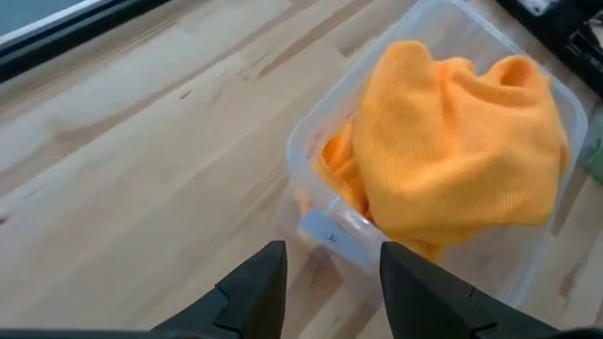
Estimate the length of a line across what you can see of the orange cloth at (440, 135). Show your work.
Physical size ≈ 15.1 cm
Edges: (366, 88), (552, 208)
Size in pixels = √((552 − 366)² + (208 − 88)²) = 221 px
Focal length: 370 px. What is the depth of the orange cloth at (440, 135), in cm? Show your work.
Depth = focal length × physical size ÷ size in pixels = 370 × 15.1 ÷ 221 = 25.3 cm
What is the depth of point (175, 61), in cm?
39.7
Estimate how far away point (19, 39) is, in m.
0.340
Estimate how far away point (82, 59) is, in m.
0.367
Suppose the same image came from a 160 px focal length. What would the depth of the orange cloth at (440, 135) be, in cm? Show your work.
Depth = focal length × physical size ÷ size in pixels = 160 × 15.1 ÷ 221 = 10.9 cm
